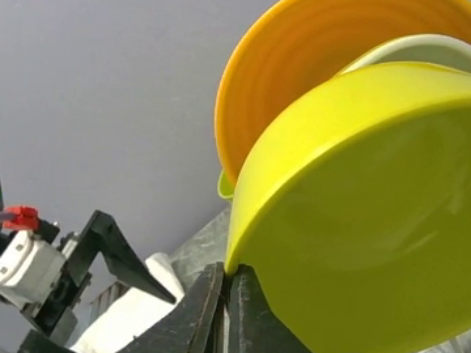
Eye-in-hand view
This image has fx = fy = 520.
(1) For the orange bowl seen at (330, 45), what's the left/right correction for the gripper? Answer in a sentence.
Solution: It's 0.039 metres right.
(2) Need depth of the orange bowl seen at (330, 45) from the camera. Answer in a sentence.
Solution: The camera is 0.217 metres from the orange bowl seen at (330, 45).
